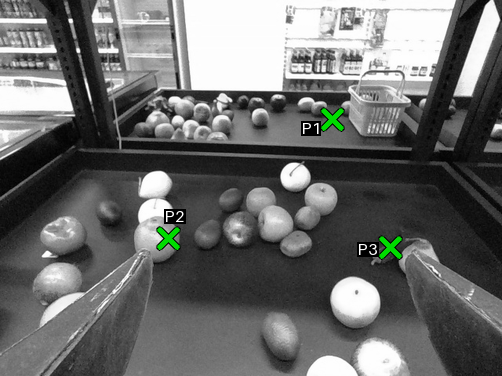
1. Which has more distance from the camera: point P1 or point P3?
point P1
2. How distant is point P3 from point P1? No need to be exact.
102 centimetres
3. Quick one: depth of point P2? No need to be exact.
66 centimetres
